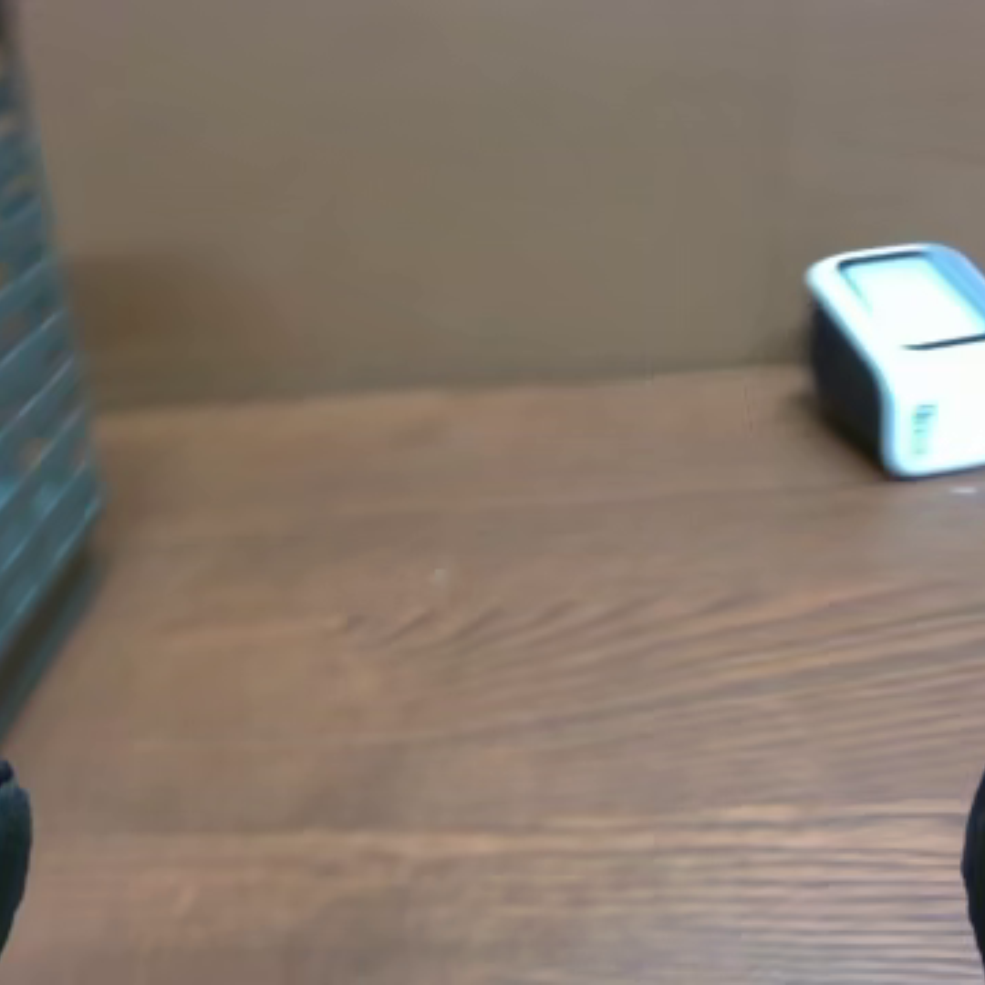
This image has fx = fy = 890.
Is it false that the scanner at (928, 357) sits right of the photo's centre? no
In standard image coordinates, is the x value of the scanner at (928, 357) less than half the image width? no
